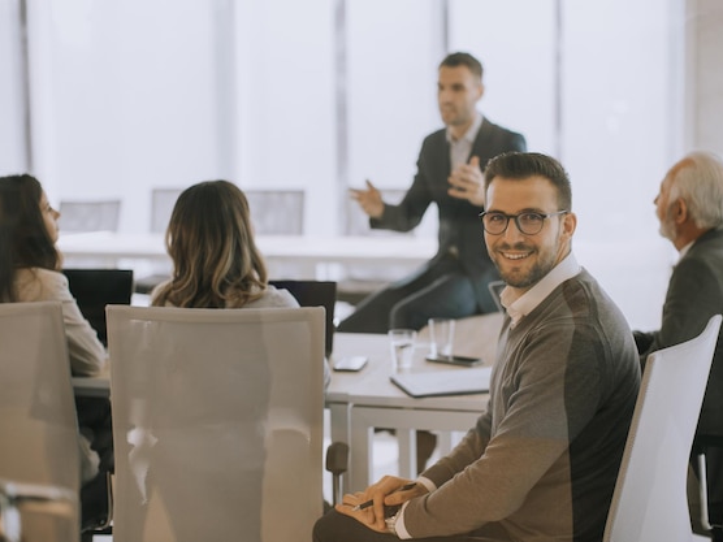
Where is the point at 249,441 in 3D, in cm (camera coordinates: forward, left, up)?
(163, 20, -31)

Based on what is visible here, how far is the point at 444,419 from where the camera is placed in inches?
72.7

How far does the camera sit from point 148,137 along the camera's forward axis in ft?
10.8

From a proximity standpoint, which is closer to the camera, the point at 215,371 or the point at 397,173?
the point at 215,371

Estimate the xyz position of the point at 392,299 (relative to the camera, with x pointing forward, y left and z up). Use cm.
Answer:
(309, -11, -10)

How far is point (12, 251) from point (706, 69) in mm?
1526

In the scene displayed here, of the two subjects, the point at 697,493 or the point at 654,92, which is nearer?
the point at 697,493

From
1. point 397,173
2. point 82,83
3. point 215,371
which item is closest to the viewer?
point 215,371

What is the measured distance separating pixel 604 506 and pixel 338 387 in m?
0.67

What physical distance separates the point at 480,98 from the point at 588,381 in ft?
3.60

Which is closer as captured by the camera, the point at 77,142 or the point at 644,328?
the point at 644,328

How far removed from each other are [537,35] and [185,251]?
345 centimetres

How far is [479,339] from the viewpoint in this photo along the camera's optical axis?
2.29m

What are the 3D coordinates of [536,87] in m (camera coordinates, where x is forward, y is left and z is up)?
(4.89, -0.96, 1.00)

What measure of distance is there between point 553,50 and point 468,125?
255 cm

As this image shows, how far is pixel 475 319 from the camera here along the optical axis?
2318 millimetres

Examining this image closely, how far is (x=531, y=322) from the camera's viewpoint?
1.45 meters

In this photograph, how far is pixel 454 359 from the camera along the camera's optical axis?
212 cm

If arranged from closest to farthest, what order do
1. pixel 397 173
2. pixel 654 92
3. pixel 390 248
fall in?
pixel 654 92
pixel 390 248
pixel 397 173

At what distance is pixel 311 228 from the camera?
4860 mm

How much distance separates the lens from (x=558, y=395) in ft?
4.49

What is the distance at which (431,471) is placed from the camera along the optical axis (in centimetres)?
162

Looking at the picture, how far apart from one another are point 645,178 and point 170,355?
124 inches
